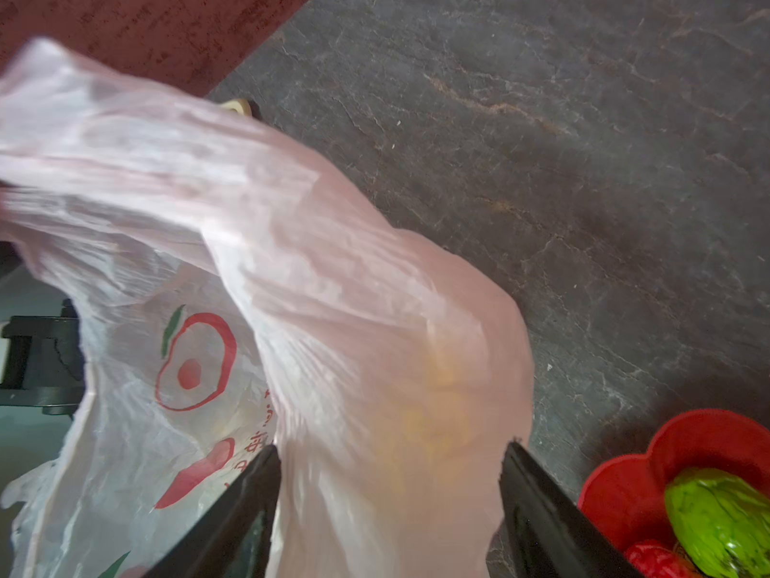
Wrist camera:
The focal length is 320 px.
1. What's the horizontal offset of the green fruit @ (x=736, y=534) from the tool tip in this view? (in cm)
23.7 centimeters right
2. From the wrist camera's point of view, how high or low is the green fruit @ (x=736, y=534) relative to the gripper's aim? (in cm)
15.1 centimeters down
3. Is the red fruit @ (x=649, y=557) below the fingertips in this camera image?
yes
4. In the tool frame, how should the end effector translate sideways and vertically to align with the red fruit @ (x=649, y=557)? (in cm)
20.1 centimeters right, 19.5 centimeters down
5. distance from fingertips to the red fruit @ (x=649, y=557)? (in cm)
28.9 centimeters
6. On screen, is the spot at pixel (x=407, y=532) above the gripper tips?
no
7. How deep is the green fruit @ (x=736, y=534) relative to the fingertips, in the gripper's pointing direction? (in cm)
6.5 centimeters
